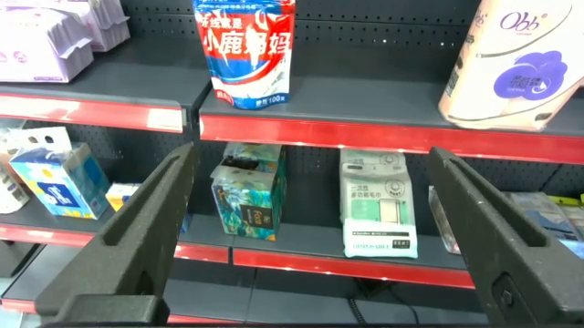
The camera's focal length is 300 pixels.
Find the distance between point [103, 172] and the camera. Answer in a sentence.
Seen from the camera, point [103, 172] lies at a depth of 103.3 cm.

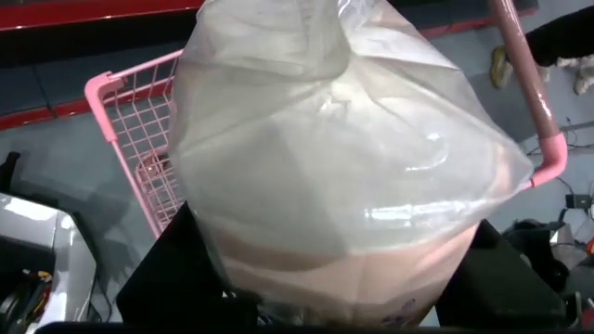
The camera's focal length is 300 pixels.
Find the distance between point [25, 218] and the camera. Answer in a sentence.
Seen from the camera, point [25, 218] lies at a depth of 69.4 cm.

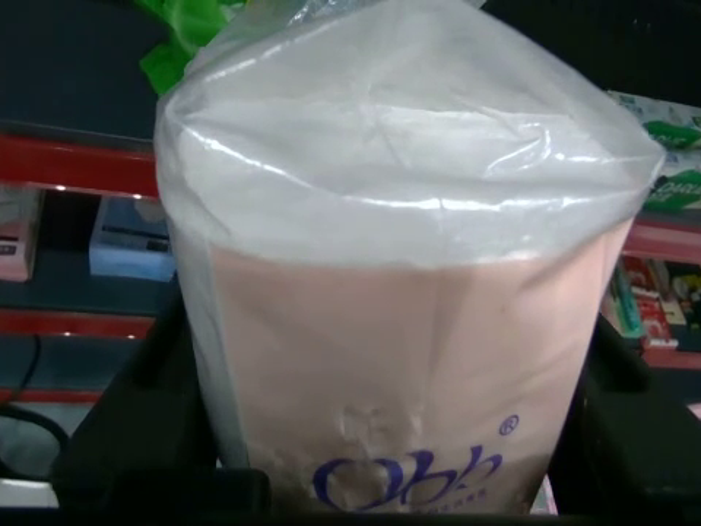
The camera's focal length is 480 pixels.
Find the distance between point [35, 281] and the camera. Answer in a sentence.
Seen from the camera, point [35, 281] lies at a depth of 67.2 cm.

